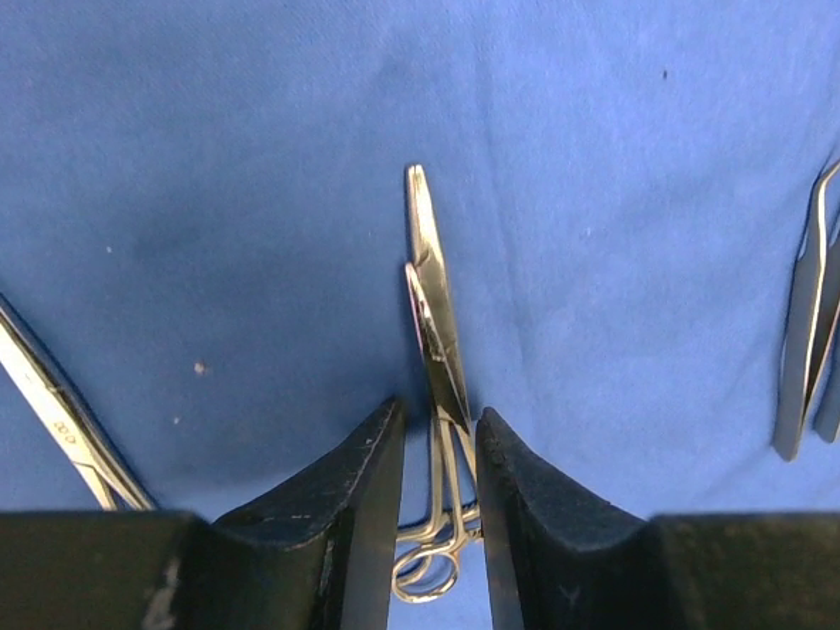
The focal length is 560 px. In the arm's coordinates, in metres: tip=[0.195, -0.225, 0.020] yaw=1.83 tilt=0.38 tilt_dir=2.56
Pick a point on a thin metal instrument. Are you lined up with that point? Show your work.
Thin metal instrument: at (30, 365)
Going straight down, the gripper lands at: (437, 414)
Offset right in the picture ≈ -0.084 m
Offset up in the picture ≈ 0.036 m
Picture right, in the arm's axes = (cos(yaw), sin(yaw)) = (cos(1.83), sin(1.83)) = (-0.256, 0.967)
Picture up, in the arm's axes = (-sin(yaw), cos(yaw)) = (-0.967, -0.256)
Move = offset right * picture right + offset up * picture up = -0.084 * (-0.256, 0.967) + 0.036 * (-0.967, -0.256) = (-0.013, -0.090) m
New position = tip + move = (0.195, -0.225) + (-0.013, -0.090) = (0.182, -0.315) m
Distance to move = sqrt((-0.013)^2 + (-0.090)^2) = 0.091 m
Lined up (within 0.02 m)? 0.091 >= 0.02, so no
